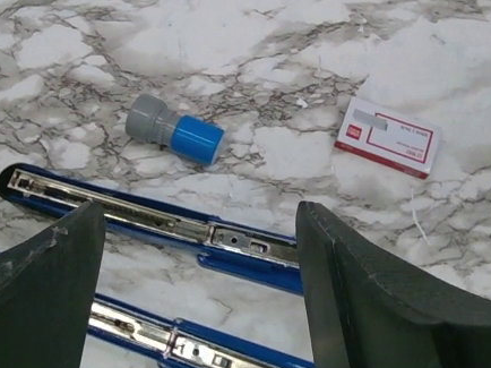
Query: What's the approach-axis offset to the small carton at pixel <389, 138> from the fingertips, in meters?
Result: 0.148 meters ahead.
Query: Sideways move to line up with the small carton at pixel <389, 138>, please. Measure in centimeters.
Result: Looks like 12.4 centimeters to the right.
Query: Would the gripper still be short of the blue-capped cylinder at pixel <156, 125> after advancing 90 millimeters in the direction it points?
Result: yes
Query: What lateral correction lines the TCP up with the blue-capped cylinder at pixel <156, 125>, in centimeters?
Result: Estimate: 3.9 centimeters to the left.
